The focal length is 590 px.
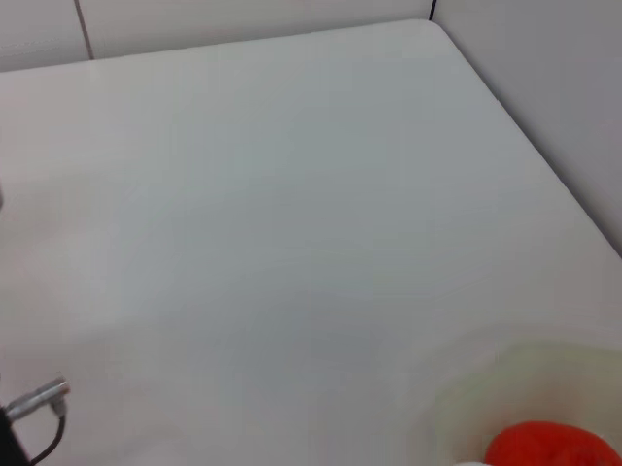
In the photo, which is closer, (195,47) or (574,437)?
(574,437)

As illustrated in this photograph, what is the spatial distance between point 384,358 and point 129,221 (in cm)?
24.2

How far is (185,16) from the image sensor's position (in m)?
0.66

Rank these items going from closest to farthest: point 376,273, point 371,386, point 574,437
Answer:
point 574,437
point 371,386
point 376,273

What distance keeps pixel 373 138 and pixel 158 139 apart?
20.9cm

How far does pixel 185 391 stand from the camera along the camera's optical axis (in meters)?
0.41

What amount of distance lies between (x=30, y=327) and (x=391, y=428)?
0.887 ft

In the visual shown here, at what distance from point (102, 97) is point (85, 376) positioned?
12.00 inches

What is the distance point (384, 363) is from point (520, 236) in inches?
7.17

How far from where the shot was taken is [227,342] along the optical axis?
43.8 cm

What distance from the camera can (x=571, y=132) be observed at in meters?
0.56

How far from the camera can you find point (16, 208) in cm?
50.4

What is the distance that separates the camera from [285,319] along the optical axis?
1.485ft

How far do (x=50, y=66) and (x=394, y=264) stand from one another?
1.380 feet

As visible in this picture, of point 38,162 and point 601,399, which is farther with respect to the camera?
point 38,162

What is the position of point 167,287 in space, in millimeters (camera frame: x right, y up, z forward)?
(-118, -42, 464)

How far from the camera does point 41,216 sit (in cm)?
50.0

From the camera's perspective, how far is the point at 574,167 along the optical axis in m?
0.56

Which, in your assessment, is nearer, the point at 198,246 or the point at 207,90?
the point at 198,246

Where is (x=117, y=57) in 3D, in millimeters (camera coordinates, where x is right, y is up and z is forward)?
(-216, 191, 641)

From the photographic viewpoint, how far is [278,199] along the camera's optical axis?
1.737 ft

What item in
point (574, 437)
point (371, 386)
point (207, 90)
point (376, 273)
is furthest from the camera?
point (207, 90)

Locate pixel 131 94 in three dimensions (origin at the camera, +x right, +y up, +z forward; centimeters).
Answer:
(-19.0, 14.3, 60.4)
